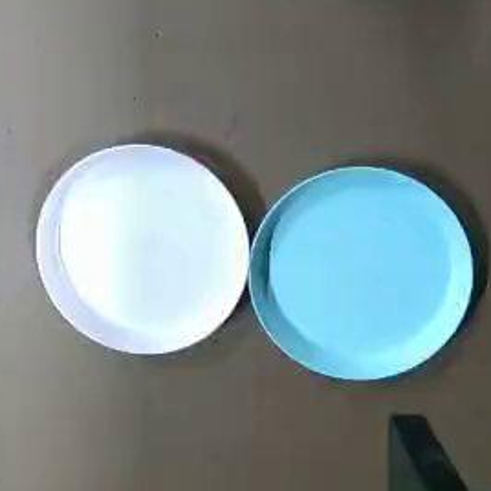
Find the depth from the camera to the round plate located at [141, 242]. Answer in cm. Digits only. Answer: 61.6
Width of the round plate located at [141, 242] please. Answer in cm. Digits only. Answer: 18.2
